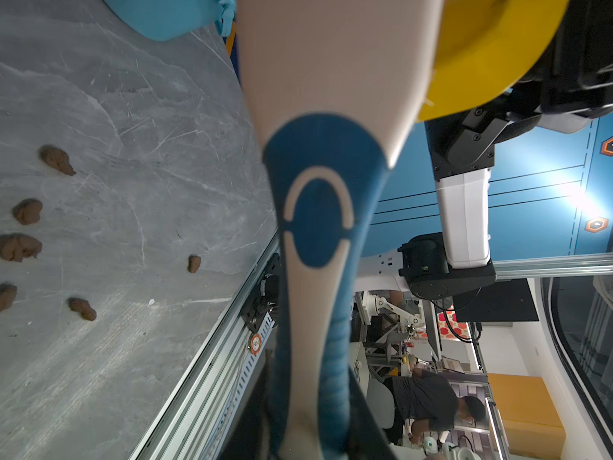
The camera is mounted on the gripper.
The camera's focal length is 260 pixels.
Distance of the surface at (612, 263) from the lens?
66.9 cm
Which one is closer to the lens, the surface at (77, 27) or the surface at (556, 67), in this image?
the surface at (556, 67)
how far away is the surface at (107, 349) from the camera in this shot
32.2 cm
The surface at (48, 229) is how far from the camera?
28.1 cm
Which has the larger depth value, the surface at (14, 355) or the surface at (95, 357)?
the surface at (95, 357)
